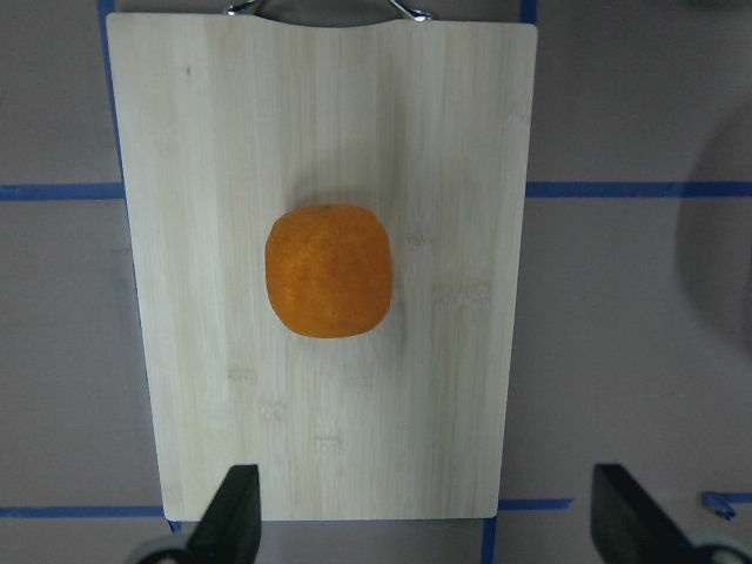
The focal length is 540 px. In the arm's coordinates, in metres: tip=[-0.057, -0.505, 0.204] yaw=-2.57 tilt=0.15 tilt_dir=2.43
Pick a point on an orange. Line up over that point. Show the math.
Orange: pixel (327, 252)
Where the gripper would land: (386, 295)
Error right in the picture: about -0.033 m
Error up in the picture: about 0.043 m
Picture right, in the arm's axes = (cos(yaw), sin(yaw)) = (cos(-2.57), sin(-2.57)) = (-0.841, -0.541)
Picture up, in the arm's axes = (-sin(yaw), cos(yaw)) = (0.541, -0.841)
Move = error right * picture right + error up * picture up = -0.033 * (-0.841, -0.541) + 0.043 * (0.541, -0.841) = (0.051, -0.018) m
Goal = tip + move = (-0.057, -0.505) + (0.051, -0.018) = (-0.006, -0.523) m
Distance to move = sqrt(0.051^2 + (-0.018)^2) = 0.054 m
Already lined up (within 0.02 m)? 0.054 >= 0.02, so no
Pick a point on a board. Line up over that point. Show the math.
Board: pixel (254, 118)
Where the gripper would land: (386, 295)
Error right in the picture: about -0.075 m
Error up in the picture: about 0.110 m
Picture right, in the arm's axes = (cos(yaw), sin(yaw)) = (cos(-2.57), sin(-2.57)) = (-0.841, -0.541)
Picture up, in the arm's axes = (-sin(yaw), cos(yaw)) = (0.541, -0.841)
Move = error right * picture right + error up * picture up = -0.075 * (-0.841, -0.541) + 0.110 * (0.541, -0.841) = (0.123, -0.052) m
Goal = tip + move = (-0.057, -0.505) + (0.123, -0.052) = (0.066, -0.557) m
Distance to move = sqrt(0.123^2 + (-0.052)^2) = 0.134 m
Already lined up (within 0.02 m)? 0.134 >= 0.02, so no
